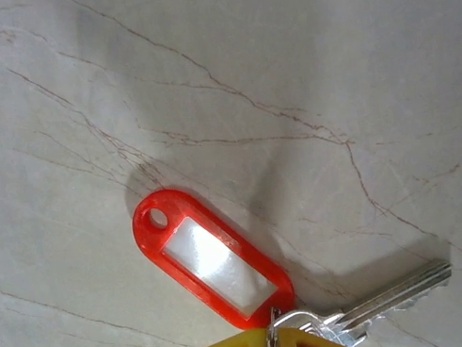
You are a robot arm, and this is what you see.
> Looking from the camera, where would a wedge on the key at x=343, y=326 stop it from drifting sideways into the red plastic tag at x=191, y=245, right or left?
left
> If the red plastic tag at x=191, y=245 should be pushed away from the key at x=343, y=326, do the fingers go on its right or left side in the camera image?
right
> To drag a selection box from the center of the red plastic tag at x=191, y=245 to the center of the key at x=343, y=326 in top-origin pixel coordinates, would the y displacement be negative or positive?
positive
